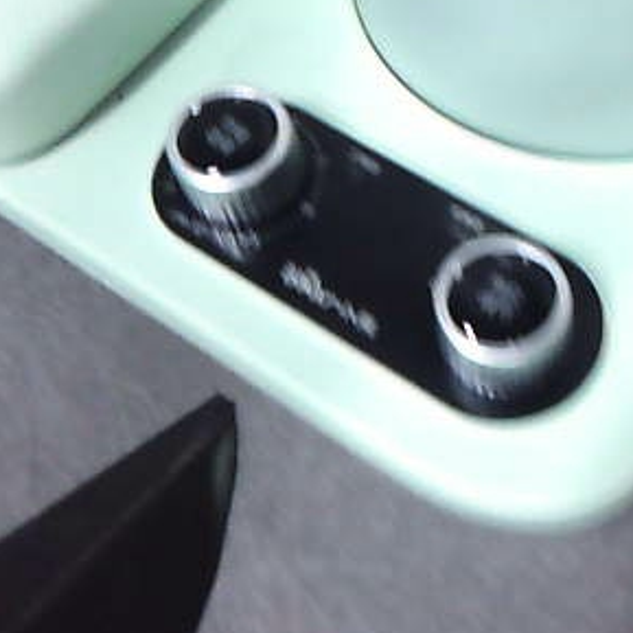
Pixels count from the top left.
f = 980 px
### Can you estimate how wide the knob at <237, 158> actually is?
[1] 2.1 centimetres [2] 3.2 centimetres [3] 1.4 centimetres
2

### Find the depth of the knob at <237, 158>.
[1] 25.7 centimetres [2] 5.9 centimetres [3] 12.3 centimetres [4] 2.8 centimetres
1

